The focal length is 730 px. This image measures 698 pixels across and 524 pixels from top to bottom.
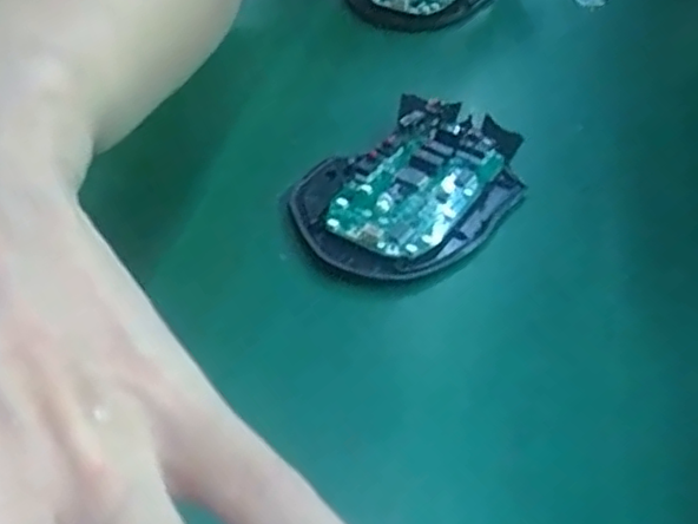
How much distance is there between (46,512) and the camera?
11.0 centimetres

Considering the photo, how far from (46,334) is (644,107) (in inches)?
17.75

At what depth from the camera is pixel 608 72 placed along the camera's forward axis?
507 millimetres

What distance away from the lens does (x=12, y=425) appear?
0.376 feet

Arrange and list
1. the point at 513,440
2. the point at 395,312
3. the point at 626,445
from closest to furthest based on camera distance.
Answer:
the point at 626,445 < the point at 513,440 < the point at 395,312

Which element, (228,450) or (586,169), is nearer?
(228,450)

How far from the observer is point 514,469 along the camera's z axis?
65.7 cm

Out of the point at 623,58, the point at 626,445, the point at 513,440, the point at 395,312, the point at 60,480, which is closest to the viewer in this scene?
the point at 60,480

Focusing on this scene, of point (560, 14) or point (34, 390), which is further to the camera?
point (560, 14)

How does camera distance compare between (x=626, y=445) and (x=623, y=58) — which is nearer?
(x=623, y=58)

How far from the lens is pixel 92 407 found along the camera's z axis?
122 millimetres

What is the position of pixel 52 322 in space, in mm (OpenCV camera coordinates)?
(-50, 10, 125)

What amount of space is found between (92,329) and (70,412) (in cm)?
1.6

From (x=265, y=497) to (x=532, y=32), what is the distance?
0.522m

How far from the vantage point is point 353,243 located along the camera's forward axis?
10.47 inches

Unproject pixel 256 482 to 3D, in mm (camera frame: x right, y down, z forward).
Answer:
(-16, 37, 124)

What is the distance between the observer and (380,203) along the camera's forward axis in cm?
28.2

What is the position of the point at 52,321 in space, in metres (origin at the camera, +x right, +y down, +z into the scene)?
(-0.050, 0.010, 0.125)

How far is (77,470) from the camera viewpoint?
113mm

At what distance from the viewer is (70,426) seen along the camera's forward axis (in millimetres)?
118

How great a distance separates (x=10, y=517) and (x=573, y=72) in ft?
1.777
